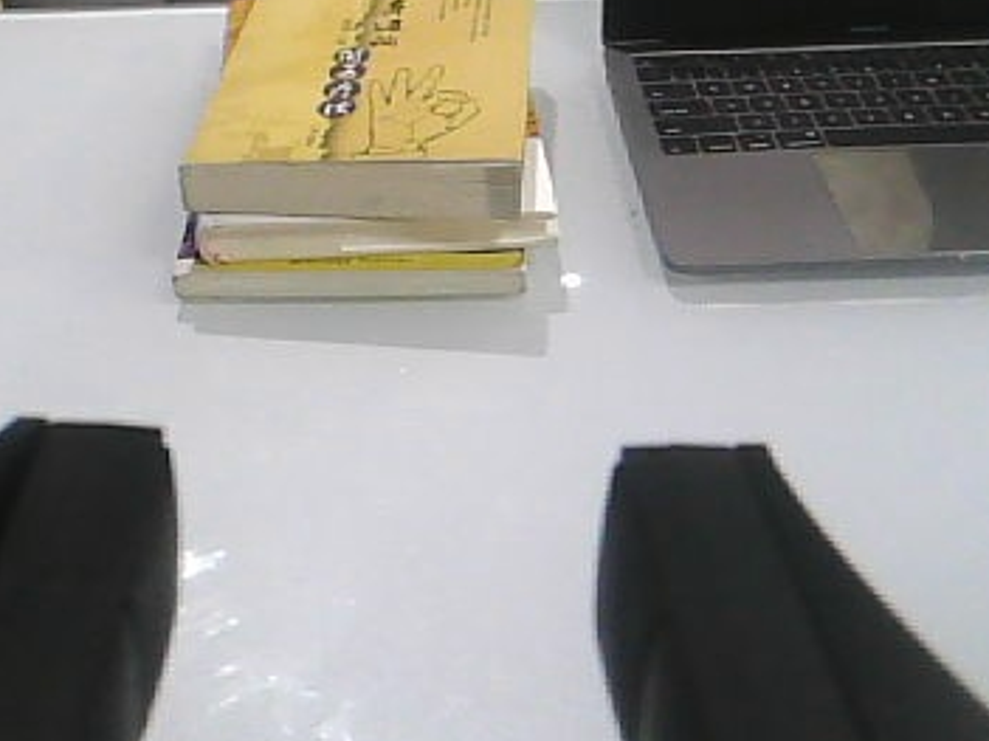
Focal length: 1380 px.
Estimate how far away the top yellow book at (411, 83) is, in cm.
64.7
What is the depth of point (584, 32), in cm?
81.3
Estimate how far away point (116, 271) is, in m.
0.630
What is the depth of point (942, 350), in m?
0.565
